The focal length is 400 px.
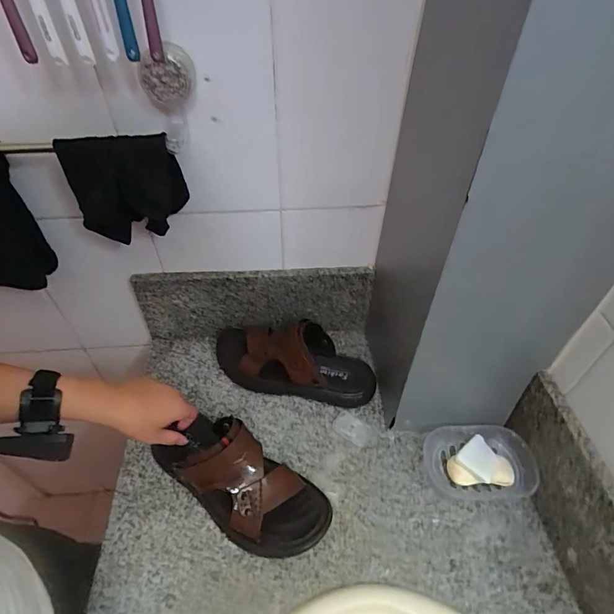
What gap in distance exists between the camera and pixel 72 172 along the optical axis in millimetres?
461

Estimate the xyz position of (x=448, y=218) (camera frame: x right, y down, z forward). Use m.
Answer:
(0.207, -0.130, 0.581)

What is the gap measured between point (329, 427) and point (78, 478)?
3.431 feet

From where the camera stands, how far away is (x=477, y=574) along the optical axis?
50.2 centimetres

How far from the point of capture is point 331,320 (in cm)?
75.6

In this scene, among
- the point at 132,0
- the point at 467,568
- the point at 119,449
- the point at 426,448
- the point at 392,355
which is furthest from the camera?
the point at 119,449

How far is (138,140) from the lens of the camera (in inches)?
18.02

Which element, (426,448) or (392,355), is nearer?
(426,448)

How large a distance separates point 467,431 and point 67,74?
68.5cm

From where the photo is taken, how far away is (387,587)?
0.486 metres

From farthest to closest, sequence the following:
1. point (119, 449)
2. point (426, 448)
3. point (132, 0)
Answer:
point (119, 449) → point (426, 448) → point (132, 0)

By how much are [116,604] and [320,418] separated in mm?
349

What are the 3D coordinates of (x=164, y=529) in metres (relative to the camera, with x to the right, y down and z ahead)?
(-0.189, 0.297, 0.526)

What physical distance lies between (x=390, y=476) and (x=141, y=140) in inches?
22.09

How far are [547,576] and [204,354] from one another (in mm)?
599

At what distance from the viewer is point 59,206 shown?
0.561 meters

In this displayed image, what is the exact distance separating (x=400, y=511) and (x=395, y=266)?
0.411m

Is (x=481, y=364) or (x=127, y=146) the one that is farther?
(x=481, y=364)

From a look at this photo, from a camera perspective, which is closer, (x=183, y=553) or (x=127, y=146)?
(x=127, y=146)

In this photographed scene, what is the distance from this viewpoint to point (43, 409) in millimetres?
415

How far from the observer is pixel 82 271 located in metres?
0.638

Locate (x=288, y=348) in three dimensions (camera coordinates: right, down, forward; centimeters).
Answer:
(-3.1, 6.9, 65.5)

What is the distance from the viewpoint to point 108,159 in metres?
0.461
